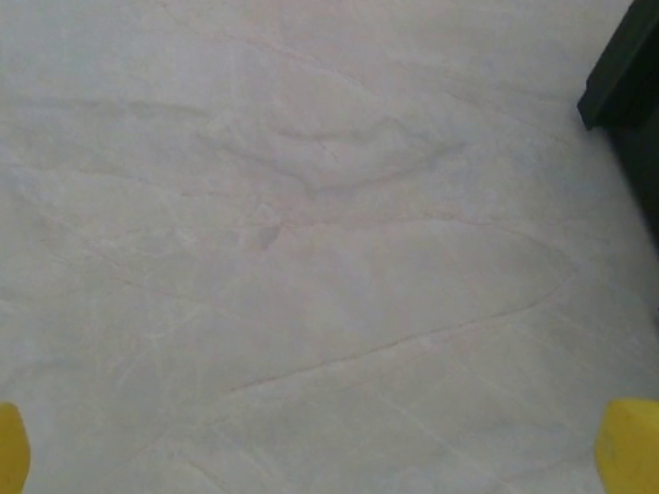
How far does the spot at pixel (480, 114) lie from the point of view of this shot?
0.230 meters
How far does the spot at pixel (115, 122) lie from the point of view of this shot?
0.211 meters
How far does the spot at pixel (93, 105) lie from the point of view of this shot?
0.215 meters
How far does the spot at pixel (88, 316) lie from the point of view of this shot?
0.167 meters
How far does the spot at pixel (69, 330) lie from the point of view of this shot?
0.165 meters
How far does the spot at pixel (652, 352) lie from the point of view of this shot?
0.177 meters
